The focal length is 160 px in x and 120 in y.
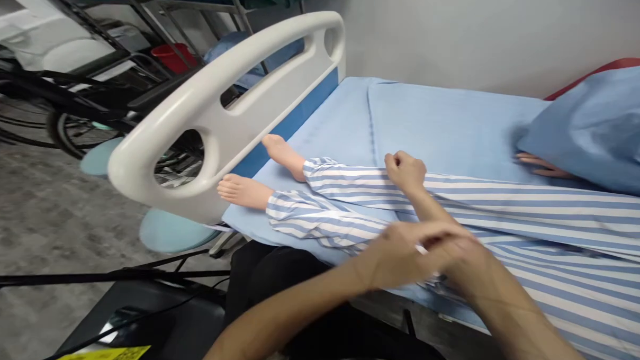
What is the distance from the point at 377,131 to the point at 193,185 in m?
0.53

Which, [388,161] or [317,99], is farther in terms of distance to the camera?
[317,99]

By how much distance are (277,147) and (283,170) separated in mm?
146

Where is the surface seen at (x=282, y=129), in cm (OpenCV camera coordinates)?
(-11.2, -20.4, 50.8)

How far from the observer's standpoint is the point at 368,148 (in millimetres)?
502

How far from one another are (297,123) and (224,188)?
1.262ft

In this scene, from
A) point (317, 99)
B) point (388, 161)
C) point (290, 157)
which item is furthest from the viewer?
point (317, 99)

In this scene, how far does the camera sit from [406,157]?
1.059ft

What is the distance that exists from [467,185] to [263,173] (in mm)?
503

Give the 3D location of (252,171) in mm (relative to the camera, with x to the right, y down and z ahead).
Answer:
(-189, -33, 470)

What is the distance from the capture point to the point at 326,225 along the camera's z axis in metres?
0.32

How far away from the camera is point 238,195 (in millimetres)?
322

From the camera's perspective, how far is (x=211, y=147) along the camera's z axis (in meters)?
0.35

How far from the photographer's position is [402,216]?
0.40 meters

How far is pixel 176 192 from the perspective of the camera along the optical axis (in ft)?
1.09

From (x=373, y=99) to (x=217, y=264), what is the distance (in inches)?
48.43

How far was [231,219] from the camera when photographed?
433 millimetres

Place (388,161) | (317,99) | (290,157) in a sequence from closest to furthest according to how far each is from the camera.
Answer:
(388,161) < (290,157) < (317,99)

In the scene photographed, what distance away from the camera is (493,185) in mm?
330

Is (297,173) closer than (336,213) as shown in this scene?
No

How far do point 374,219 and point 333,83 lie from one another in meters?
0.72

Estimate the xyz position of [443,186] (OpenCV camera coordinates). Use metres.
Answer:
(0.265, 0.017, 0.342)
